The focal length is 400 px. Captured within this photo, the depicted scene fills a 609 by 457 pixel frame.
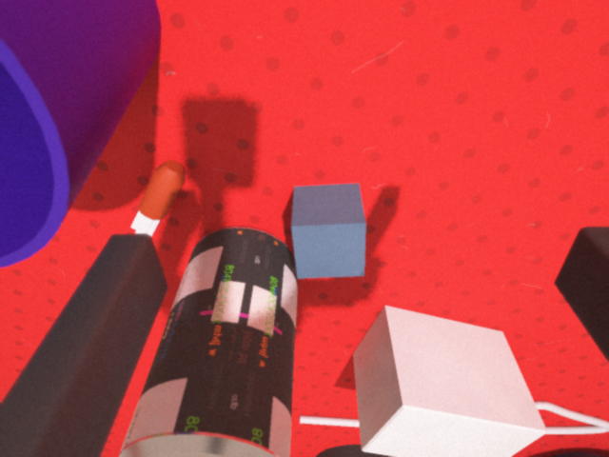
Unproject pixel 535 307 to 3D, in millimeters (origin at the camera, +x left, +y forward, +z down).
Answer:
(-155, 268, 53)

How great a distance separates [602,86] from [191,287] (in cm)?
21.0

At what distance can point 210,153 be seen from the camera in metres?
0.20

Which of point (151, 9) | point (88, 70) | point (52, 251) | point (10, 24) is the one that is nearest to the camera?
point (10, 24)

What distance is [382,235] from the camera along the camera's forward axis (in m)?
0.23

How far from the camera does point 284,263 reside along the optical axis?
0.723 feet

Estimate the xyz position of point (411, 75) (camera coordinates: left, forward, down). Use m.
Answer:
(-0.047, 0.175, -0.067)

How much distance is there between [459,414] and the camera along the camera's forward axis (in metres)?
0.22

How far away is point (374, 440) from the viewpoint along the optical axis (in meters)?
0.24

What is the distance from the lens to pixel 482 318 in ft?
0.91

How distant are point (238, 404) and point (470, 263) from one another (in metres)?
0.17

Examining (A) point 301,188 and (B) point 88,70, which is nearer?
(B) point 88,70

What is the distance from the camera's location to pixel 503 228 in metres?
0.23

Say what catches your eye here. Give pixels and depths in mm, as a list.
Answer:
- can [224,355]: 160 mm
- block [441,389]: 229 mm
- cube [328,230]: 186 mm
- plug [159,196]: 200 mm
- cup [69,101]: 84 mm

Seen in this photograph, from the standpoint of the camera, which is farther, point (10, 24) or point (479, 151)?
point (479, 151)

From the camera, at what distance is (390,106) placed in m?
0.18

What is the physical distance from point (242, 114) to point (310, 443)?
0.35 meters

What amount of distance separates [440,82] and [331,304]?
0.15 metres
